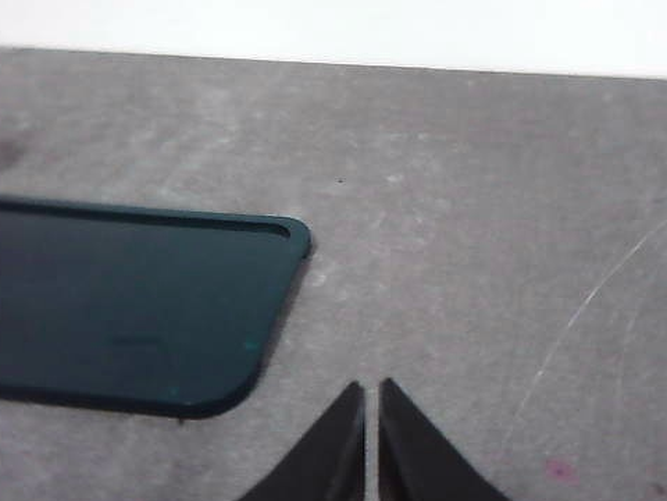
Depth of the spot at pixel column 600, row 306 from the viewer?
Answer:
About 33.1 cm.
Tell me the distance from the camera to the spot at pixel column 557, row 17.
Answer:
Around 62.8 cm.
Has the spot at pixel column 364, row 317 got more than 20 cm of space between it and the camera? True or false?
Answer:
True
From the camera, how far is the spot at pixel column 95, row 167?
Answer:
The camera is 48.9 cm from the spot at pixel column 95, row 167.
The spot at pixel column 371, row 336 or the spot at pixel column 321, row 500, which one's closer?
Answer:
Closer: the spot at pixel column 321, row 500
